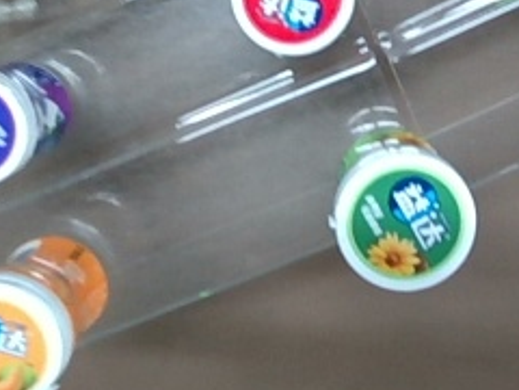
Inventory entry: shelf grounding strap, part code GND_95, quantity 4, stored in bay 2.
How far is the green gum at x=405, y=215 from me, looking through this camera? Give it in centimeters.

32 cm.

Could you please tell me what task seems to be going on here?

The camera seems to be looking down at small containers on a clear surface, possibly to pick or sort one of them.

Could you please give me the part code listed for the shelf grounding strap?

GND_95

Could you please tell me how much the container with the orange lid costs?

Sorry, the photo can't tell me its price.

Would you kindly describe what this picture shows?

It shows four small containers with round, colourful lids in purple, orange, red and green, seen from above around clear, see-through panels.

